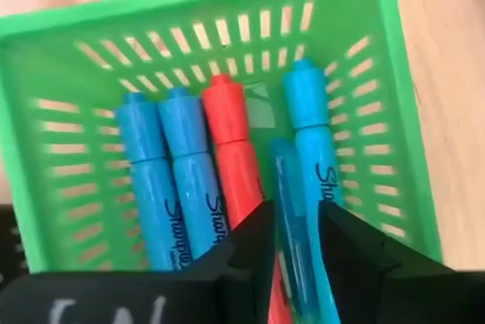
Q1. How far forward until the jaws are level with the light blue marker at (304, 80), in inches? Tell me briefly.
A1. Approx. 1.2 in.

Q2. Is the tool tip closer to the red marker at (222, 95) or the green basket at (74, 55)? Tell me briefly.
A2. The red marker is closer.

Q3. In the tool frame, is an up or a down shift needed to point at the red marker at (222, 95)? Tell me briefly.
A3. Move up.

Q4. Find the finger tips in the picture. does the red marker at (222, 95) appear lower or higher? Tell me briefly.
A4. In the picture, the red marker at (222, 95) appears higher than the finger tips.

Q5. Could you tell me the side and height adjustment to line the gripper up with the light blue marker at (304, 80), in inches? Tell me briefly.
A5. Move the gripper 0.1 in right and 1.8 in up.

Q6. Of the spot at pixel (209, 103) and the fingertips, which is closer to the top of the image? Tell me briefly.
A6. The spot at pixel (209, 103) is nearer the top of the image than the fingertips.

